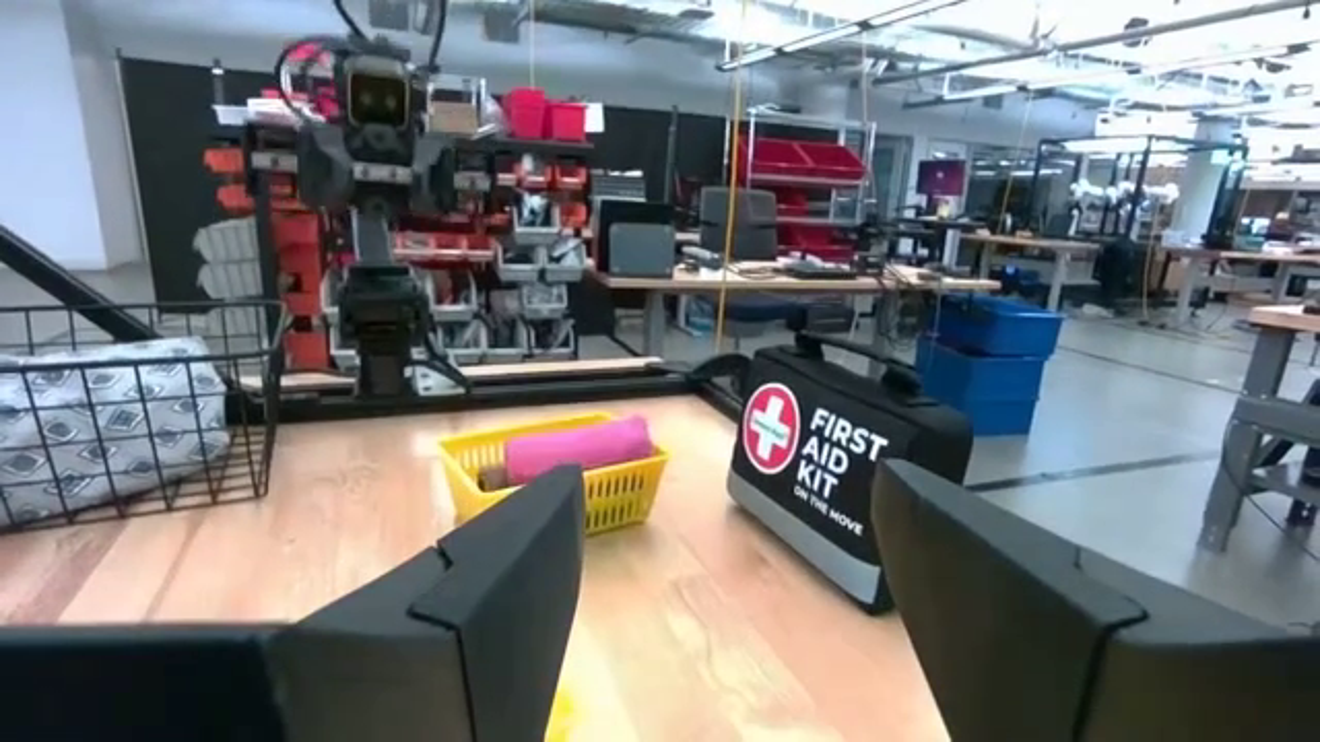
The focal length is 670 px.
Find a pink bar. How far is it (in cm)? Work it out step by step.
Position in the image: (580, 442)
Endpoints: (507, 462), (646, 435)
Apparent size = sqrt((646 - 507)^2 + (462 - 435)^2) = 142 px
Physical size ≈ 10.5 cm
Depth = focal length * physical size / apparent size = 670 * 10.5 / 142 = 49.5 cm
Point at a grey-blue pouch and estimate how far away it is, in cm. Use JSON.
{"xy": [104, 442], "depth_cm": 48.2}
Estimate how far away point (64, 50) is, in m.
3.69
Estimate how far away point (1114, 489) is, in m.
2.42
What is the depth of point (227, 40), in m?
3.97
